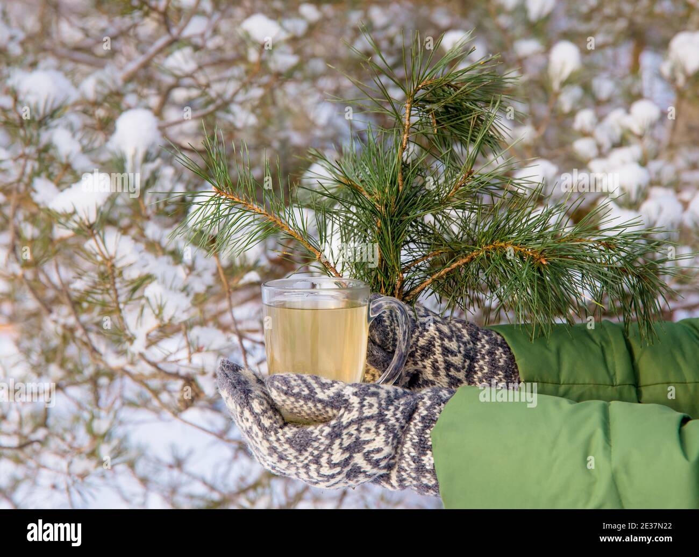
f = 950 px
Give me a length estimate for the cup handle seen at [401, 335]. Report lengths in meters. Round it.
0.07 meters
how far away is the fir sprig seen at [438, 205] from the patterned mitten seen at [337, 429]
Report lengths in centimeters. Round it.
23 centimeters
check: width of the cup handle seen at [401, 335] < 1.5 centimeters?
no
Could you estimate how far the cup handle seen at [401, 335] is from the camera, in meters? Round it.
0.79 meters
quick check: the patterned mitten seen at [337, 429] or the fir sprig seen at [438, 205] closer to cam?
the patterned mitten
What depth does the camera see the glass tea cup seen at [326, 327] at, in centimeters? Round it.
75 centimeters
